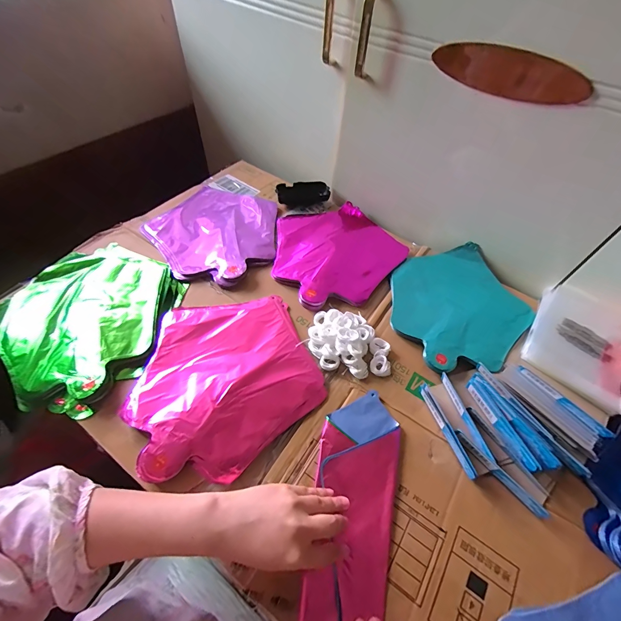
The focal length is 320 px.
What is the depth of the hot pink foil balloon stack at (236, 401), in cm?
41.6
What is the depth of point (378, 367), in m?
0.432
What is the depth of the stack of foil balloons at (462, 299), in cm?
50.8
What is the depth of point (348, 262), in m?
0.556
